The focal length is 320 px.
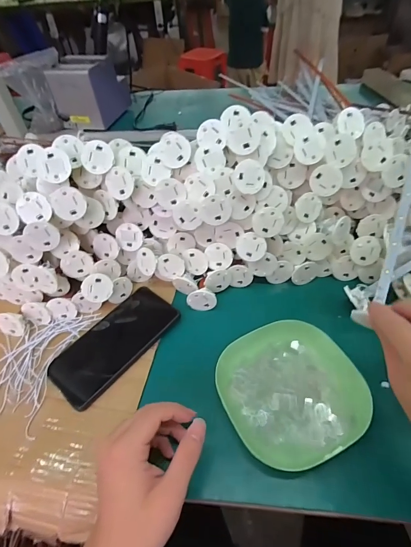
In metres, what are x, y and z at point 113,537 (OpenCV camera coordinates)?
(-0.069, 0.199, 0.239)

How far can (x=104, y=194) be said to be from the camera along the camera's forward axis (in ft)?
1.32

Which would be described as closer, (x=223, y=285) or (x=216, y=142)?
(x=216, y=142)

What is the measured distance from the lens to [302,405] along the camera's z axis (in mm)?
337

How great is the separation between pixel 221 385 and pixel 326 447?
0.388ft

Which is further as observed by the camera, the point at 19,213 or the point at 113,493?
the point at 19,213

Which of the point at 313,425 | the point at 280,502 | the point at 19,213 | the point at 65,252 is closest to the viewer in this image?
the point at 280,502

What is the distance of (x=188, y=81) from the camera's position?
2.17 meters

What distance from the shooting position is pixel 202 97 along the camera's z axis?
1.02 metres

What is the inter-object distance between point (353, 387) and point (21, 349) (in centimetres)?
39.7

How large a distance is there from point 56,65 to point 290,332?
34.17 inches

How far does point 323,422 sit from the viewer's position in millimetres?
325

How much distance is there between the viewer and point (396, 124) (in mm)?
632

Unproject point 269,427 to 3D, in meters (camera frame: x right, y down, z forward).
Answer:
(0.065, 0.157, 0.324)

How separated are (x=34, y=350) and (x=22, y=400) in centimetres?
6.1

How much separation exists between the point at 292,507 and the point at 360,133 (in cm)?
42.5

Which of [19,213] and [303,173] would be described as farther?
[303,173]

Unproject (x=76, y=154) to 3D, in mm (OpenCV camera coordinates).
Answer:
(-158, -146, 389)

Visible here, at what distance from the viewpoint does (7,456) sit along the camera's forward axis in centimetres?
33.6

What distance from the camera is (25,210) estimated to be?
37.3 cm

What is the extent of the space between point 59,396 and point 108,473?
14.9 cm

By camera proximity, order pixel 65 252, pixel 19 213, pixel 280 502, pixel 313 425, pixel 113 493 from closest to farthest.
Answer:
pixel 113 493
pixel 280 502
pixel 313 425
pixel 19 213
pixel 65 252

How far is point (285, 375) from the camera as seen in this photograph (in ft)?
1.19
